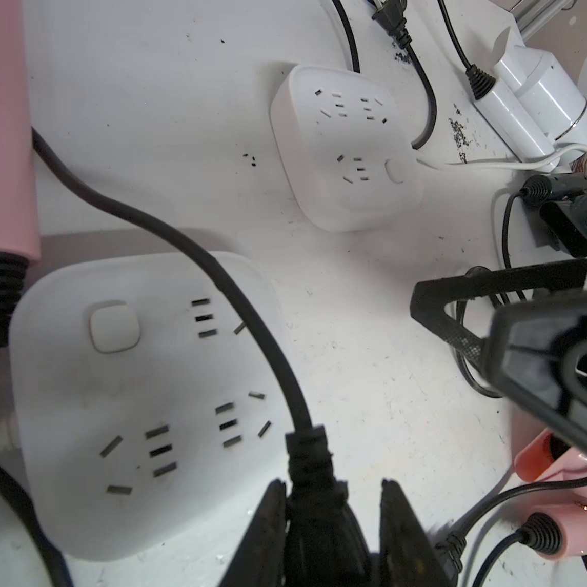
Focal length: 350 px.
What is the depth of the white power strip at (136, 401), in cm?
11.8
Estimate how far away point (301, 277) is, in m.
0.210
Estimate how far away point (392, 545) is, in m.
0.073
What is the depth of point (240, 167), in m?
0.204
